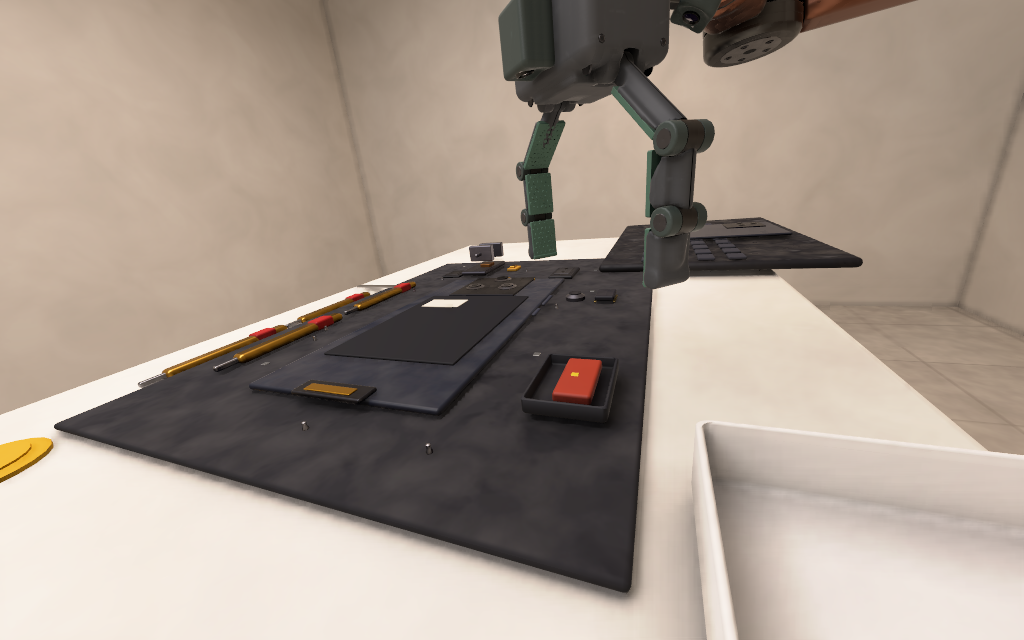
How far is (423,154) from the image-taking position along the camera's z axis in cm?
312.6

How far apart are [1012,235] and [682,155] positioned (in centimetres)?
306.2

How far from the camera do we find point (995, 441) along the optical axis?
1.204 m

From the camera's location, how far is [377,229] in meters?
3.557

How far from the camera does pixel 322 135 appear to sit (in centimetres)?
301.8

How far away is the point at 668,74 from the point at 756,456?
2.839m

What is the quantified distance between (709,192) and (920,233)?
3.891ft

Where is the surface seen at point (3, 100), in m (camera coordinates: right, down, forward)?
(-2.154, -0.930, 1.554)

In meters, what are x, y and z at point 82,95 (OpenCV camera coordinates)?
(-2.066, -1.080, 1.765)

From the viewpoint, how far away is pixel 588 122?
8.539 ft

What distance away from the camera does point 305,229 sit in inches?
114.01

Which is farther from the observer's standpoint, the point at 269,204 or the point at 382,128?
the point at 382,128

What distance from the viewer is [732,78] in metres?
2.245

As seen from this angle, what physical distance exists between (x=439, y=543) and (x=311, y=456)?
0.455 ft

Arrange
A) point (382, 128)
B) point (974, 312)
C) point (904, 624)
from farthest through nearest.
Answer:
1. point (382, 128)
2. point (974, 312)
3. point (904, 624)

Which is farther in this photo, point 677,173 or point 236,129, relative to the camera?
point 236,129

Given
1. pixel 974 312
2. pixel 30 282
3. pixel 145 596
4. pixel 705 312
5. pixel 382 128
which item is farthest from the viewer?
pixel 382 128

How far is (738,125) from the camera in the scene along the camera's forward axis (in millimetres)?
2312

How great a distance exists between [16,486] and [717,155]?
2.996 metres

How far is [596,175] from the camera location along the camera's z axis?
2702 mm

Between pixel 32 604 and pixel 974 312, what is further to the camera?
pixel 974 312

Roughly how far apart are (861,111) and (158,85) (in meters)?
3.954

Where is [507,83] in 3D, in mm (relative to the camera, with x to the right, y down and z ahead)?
(-33, -1743, 2703)
